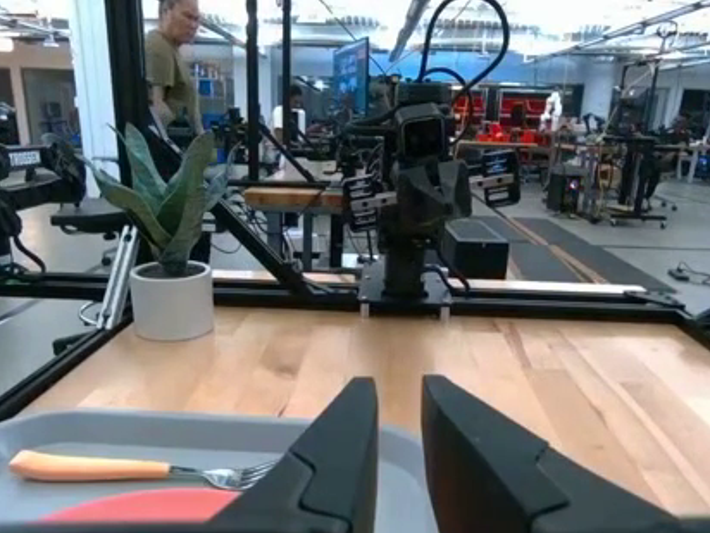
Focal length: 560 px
Prompt: How much lateral travel brings the tool tip in line with the handle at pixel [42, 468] in inches? Use a full sentence.
Response: The sideways correction needed to align the end effector with the handle is 9.1 inches left.

Prompt: Tell me whether the handle is above or below the gripper axis in the wrist view, and how far. Measure in inches. Use a full sentence.
Response: In the wrist view, the vertical jog that puts the tool tip in line with the handle is 7.5 inches down.

